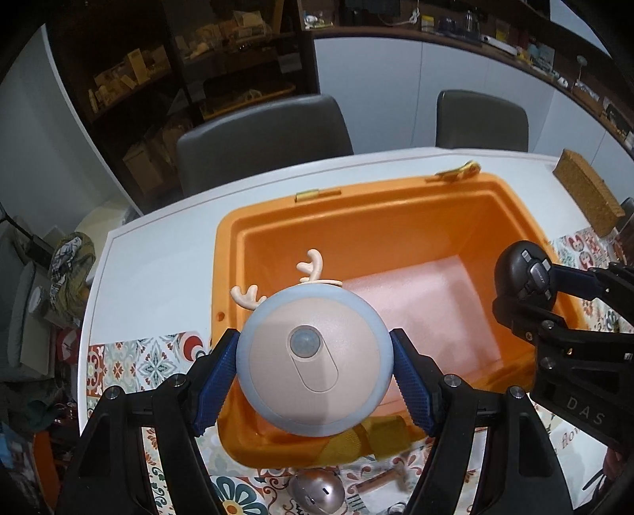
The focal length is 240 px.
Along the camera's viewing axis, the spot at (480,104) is forty centimetres out.
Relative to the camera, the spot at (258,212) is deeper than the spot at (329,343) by eleven centimetres.
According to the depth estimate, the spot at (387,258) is twenty-eight centimetres from the camera.
